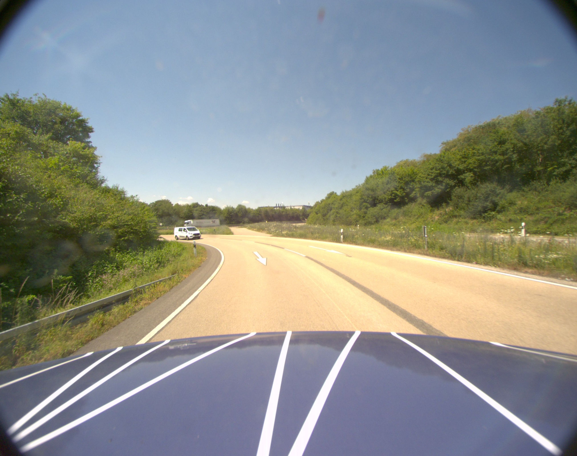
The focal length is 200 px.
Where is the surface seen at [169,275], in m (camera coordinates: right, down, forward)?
(-4.56, 1.72, 7.68)

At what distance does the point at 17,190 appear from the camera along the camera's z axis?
6.11m

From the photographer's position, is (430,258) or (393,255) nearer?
(430,258)

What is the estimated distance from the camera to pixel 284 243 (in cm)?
1783

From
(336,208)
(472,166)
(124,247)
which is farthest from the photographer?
(336,208)

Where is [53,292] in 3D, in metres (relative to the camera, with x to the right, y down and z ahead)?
(-5.59, 1.47, 4.81)

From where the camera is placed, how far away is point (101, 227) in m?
8.82

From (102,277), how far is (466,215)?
3429cm

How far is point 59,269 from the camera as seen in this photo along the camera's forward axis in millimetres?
6317

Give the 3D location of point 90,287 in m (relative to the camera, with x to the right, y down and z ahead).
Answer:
(-5.95, 1.71, 6.06)

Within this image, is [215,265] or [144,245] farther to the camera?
[144,245]

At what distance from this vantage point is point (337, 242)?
1579 cm

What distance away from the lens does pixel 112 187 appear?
1750 centimetres

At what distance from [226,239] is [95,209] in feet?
59.1

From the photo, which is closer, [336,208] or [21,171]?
[21,171]

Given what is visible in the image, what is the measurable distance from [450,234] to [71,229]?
19.2 m

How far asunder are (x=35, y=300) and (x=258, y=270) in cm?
582

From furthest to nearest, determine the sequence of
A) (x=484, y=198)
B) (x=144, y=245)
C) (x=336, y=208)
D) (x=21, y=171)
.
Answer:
(x=336, y=208) → (x=484, y=198) → (x=144, y=245) → (x=21, y=171)

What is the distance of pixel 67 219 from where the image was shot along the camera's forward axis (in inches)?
280

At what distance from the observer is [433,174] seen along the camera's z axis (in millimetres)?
30389

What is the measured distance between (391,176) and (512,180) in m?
21.3

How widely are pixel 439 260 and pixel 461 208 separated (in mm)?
25752

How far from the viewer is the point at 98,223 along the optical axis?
931 centimetres
